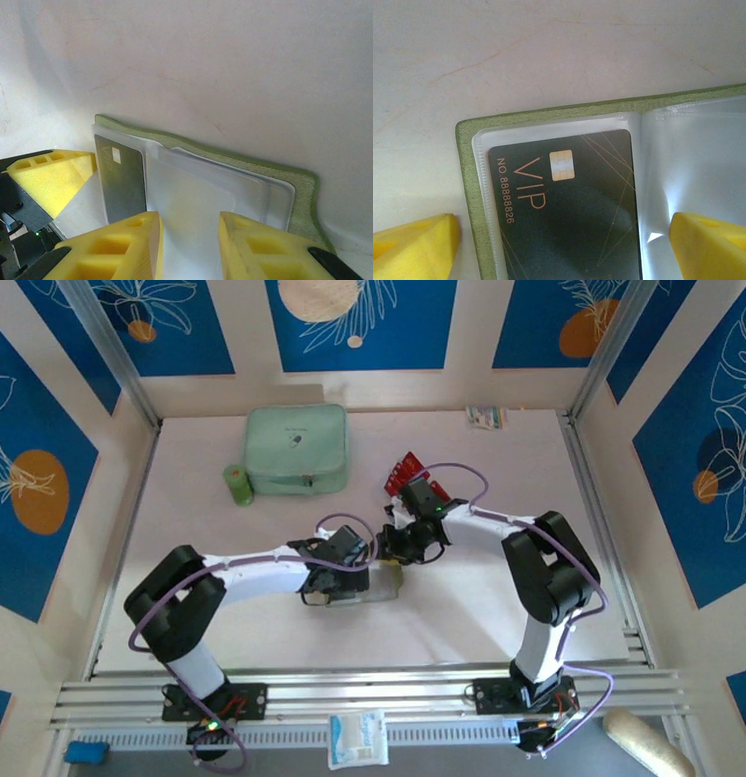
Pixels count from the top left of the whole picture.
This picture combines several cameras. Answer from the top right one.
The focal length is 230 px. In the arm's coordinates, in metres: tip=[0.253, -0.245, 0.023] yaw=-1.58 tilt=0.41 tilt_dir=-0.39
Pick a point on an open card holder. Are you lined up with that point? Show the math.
Open card holder: at (475, 192)
Going straight down, the gripper lands at: (563, 225)
Gap right in the picture ≈ -0.036 m
Gap up in the picture ≈ 0.014 m
Picture right, in the arm's axes = (cos(yaw), sin(yaw)) = (cos(-1.58), sin(-1.58)) = (-0.009, -1.000)
Picture up, in the arm's axes = (-sin(yaw), cos(yaw)) = (1.000, -0.009)
Move = gap right × picture right + gap up × picture up = -0.036 × (-0.009, -1.000) + 0.014 × (1.000, -0.009) = (0.014, 0.036) m
New position = tip + move = (0.253, -0.245) + (0.014, 0.036) = (0.267, -0.209) m
Length of the move = √(0.014² + 0.036²) = 0.039 m
Lined up (within 0.02 m)? 0.039 ≥ 0.02, so no
